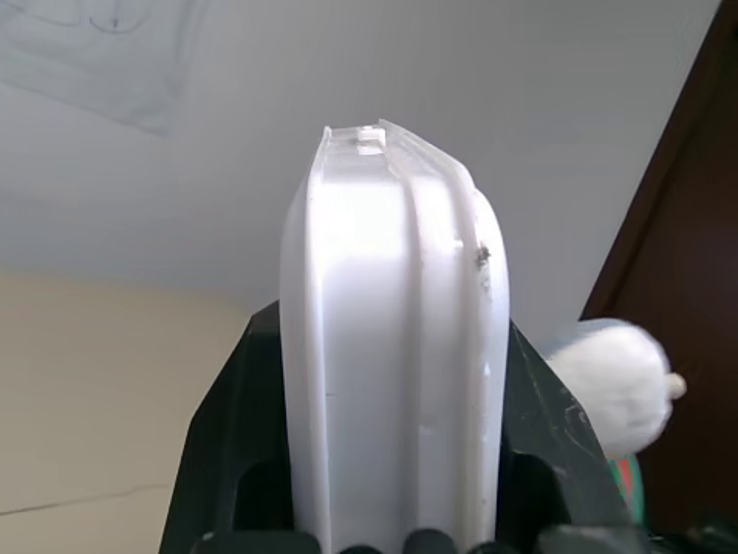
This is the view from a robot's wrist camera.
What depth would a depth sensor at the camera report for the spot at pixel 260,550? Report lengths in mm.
About 64 mm.
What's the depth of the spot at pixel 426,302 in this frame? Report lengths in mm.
About 74 mm.
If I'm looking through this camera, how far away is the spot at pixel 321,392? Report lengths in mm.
About 75 mm.
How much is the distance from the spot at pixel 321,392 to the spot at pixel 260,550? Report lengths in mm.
About 19 mm.
